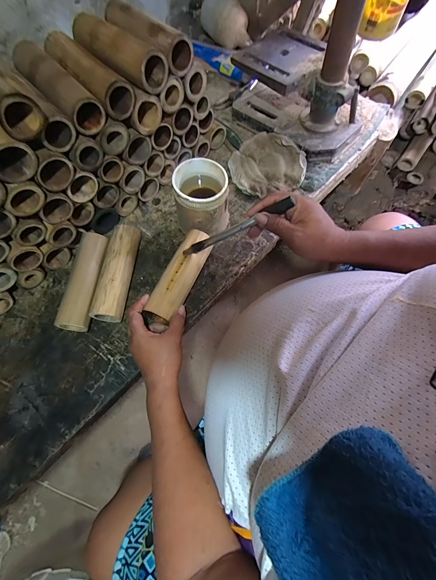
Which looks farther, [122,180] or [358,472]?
[122,180]

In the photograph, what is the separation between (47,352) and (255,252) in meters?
0.422

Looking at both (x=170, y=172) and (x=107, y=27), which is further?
(x=170, y=172)

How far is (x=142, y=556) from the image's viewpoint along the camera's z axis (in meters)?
0.380

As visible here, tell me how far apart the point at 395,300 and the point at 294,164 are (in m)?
0.442

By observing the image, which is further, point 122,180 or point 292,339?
point 122,180

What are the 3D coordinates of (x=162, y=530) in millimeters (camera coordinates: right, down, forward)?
(-59, 259, 290)

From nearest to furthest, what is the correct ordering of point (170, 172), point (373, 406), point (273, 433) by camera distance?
point (373, 406), point (273, 433), point (170, 172)

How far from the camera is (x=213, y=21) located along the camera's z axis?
0.748 meters

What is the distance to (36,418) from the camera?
44.9 cm

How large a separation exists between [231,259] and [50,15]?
68.0 cm

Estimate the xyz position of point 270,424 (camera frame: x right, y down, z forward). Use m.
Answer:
(0.052, 0.133, 0.268)

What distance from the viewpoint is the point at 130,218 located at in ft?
1.953

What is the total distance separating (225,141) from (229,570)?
2.488 feet

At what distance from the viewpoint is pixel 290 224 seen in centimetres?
36.4

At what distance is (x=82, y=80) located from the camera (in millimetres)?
420

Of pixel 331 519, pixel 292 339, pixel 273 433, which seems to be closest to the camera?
pixel 331 519

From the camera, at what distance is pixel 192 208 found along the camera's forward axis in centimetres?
48.3

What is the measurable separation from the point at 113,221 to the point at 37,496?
90.4cm

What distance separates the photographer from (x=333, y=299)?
31.0cm

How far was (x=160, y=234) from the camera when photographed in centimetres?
57.8

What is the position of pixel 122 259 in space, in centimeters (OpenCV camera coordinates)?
(-17.3, -5.5, 50.3)

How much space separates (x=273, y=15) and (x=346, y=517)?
41.19 inches
